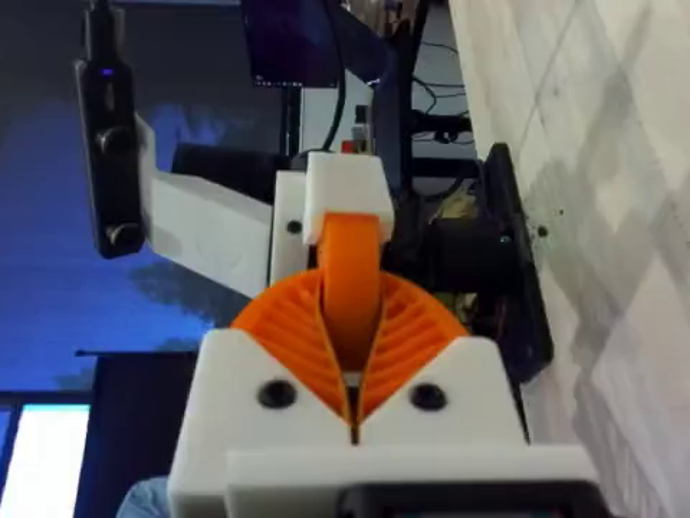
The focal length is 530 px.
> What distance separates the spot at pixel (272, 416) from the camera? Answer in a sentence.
The spot at pixel (272, 416) lies at roughly 131 mm from the camera.
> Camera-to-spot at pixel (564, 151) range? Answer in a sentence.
From the viewpoint of this photo, the spot at pixel (564, 151) is 364 mm away.
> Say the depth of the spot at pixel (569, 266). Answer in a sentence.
The z-distance from the camera to the spot at pixel (569, 266) is 352 mm.
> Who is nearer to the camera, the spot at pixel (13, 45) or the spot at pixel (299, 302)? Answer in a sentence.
Of the spot at pixel (13, 45) and the spot at pixel (299, 302), the camera is closer to the spot at pixel (299, 302).
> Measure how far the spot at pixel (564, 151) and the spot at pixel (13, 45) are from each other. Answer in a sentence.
The straight-line distance between the spot at pixel (564, 151) and the spot at pixel (13, 45) is 3535 mm.
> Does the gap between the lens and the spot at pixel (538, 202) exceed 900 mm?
no
